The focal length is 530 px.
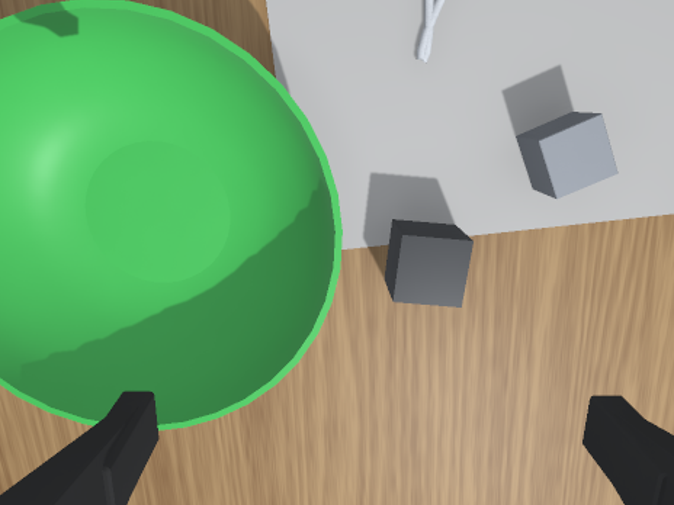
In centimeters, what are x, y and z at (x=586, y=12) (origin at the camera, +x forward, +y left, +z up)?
(25.1, -11.4, 11.0)

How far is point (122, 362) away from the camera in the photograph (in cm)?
26.2

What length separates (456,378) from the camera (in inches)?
11.90

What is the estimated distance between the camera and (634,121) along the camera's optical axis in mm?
265

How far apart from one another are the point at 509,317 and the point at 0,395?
11.38 inches

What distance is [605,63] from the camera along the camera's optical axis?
25.7 centimetres

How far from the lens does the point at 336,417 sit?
0.306 meters

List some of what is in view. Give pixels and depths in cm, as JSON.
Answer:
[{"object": "block", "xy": [427, 263], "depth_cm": 24.6}, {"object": "bowl", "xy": [118, 212], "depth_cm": 26.3}, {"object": "cube", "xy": [567, 154], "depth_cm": 24.0}]

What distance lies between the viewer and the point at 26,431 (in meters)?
0.301

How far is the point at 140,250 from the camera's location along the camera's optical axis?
0.268 meters

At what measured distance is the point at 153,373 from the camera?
261mm

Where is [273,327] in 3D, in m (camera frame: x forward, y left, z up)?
(0.255, 0.031, -0.036)

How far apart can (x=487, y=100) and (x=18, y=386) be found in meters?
0.254
